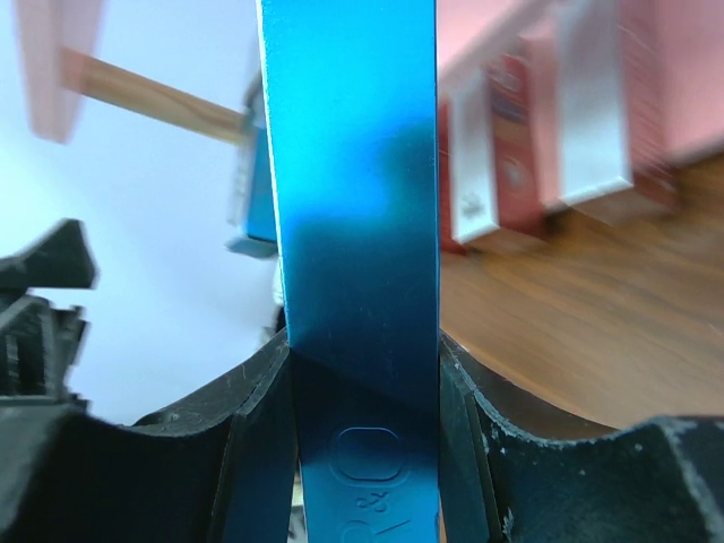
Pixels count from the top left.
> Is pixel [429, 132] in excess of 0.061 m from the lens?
Yes
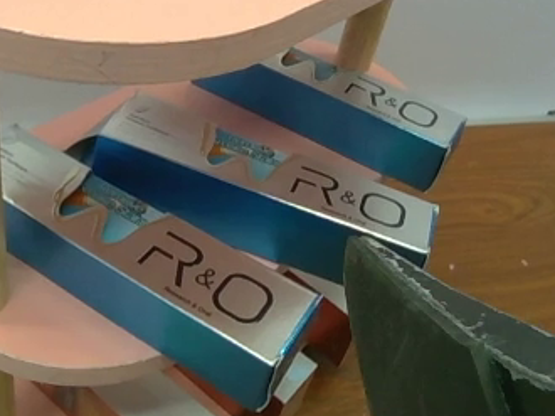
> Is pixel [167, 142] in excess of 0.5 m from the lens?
No
